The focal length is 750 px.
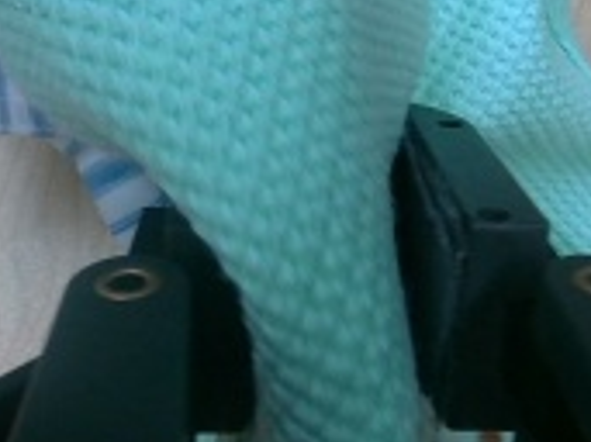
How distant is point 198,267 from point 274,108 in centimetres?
2.0

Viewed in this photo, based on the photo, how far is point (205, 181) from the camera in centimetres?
7.8

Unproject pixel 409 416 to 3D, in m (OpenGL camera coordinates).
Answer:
(0.012, -0.021, -0.084)

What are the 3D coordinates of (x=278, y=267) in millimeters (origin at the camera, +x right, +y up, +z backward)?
(-2, -5, -80)

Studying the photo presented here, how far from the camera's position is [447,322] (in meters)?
0.083

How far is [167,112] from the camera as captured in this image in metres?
0.077

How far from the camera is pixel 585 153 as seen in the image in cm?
14.0

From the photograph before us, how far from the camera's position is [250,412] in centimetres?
8.7

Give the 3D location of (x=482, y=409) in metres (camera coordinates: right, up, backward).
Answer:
(0.021, -0.021, -0.086)

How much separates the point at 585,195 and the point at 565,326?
0.254 ft

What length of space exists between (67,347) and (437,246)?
0.041 m

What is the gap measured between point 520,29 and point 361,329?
7.0 centimetres

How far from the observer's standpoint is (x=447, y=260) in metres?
0.082

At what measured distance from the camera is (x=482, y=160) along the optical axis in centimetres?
9.1

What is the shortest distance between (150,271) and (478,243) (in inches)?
1.36

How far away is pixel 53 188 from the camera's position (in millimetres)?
164

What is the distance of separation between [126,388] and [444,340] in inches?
1.46

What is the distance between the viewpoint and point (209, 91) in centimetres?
7.7
